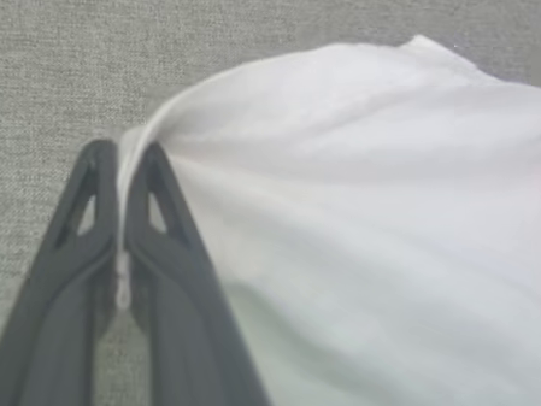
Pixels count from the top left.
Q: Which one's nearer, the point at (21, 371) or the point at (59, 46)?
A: The point at (21, 371).
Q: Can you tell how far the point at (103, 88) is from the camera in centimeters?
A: 18.2 cm.
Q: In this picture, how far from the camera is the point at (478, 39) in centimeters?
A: 24.5 cm.
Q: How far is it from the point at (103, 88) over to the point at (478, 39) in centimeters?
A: 15.1 cm.
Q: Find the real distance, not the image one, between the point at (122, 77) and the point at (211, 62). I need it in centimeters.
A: 3.3 cm.
